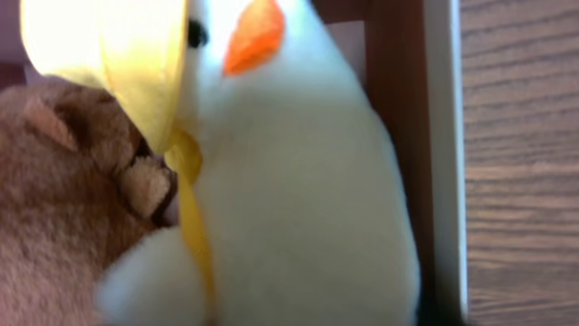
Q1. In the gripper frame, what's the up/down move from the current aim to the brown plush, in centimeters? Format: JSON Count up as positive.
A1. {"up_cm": 1.7}

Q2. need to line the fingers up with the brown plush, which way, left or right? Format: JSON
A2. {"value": "left"}

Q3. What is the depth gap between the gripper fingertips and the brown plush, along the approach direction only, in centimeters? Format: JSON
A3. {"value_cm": 1.9}

